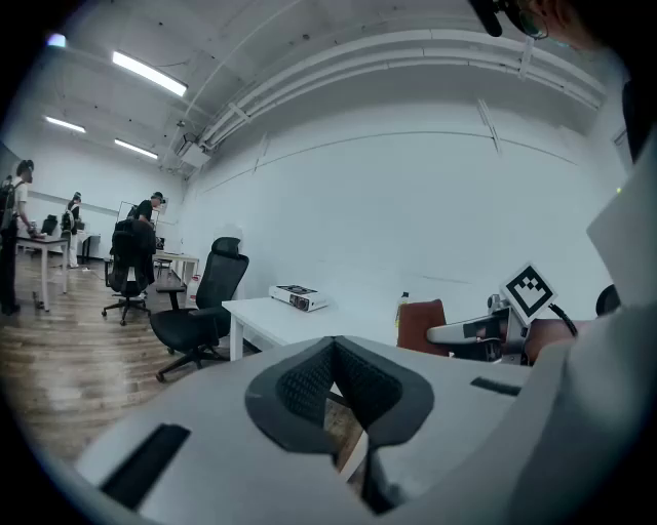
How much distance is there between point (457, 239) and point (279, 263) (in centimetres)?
135.4

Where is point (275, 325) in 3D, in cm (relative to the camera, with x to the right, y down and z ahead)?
(-22.8, 27.5, 62.0)

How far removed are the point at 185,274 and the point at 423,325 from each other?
3.784m

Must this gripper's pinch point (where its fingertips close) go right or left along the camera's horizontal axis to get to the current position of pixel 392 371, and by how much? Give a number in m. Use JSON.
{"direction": "right", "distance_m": 0.022}

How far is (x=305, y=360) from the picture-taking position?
0.247 ft

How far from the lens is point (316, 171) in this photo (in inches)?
50.40

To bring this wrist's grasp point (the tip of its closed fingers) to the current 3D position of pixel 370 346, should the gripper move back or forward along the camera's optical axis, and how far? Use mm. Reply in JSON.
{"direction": "back", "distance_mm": 19}

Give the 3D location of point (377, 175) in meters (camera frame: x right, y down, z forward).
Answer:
(0.353, -0.628, 1.021)

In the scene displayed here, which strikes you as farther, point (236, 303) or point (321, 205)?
point (321, 205)

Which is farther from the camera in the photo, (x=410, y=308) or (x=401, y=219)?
(x=401, y=219)

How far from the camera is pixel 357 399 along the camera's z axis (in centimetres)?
7.7

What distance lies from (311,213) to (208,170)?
3565 mm

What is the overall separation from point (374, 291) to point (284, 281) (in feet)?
2.500

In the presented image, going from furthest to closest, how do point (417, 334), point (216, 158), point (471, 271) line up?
point (216, 158) > point (471, 271) > point (417, 334)

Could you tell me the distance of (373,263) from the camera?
3.232 feet

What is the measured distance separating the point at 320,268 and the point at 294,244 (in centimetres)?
34.0

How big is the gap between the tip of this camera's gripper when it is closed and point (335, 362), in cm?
2.2

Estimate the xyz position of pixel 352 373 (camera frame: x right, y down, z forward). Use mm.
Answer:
(15, 69, 83)

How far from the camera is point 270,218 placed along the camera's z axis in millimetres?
1491

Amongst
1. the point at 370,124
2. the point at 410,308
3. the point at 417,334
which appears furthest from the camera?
the point at 370,124

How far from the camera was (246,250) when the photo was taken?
163.1 cm

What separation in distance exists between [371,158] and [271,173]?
113.8 cm

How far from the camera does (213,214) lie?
223.3 centimetres

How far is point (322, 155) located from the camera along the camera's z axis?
1271 millimetres

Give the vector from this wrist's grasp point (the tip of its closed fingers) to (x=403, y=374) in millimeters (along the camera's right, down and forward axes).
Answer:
(27, -1, -52)

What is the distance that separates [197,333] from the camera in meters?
0.764

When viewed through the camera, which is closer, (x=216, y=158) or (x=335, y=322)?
(x=335, y=322)
